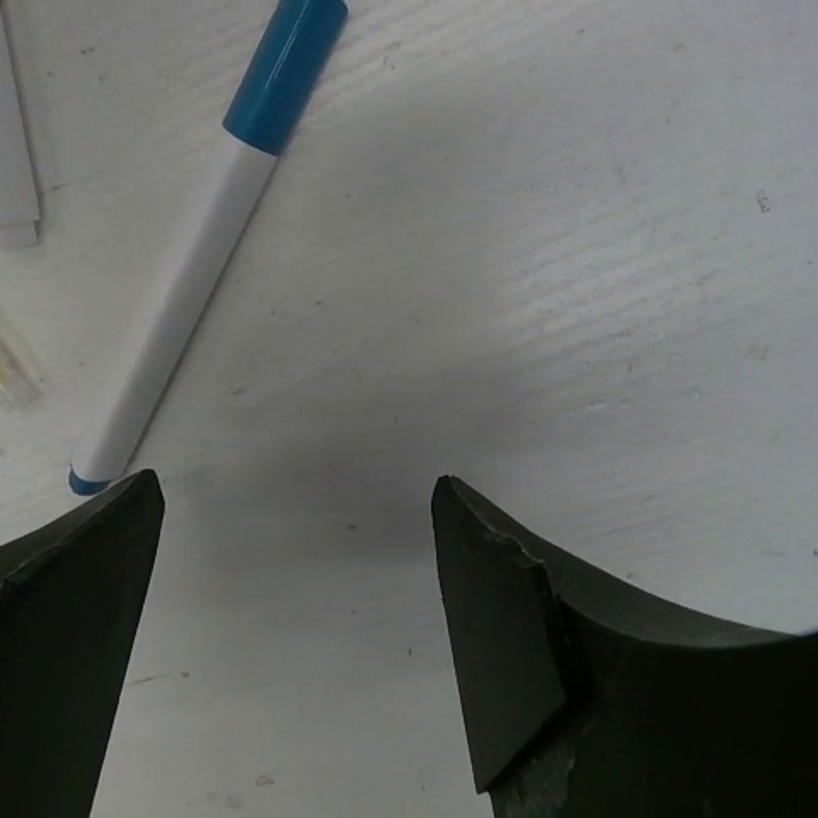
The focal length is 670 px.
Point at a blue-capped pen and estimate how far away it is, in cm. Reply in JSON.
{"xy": [302, 33], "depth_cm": 12.3}
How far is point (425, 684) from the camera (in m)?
0.19
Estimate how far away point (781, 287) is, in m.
0.14
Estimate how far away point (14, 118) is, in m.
0.14
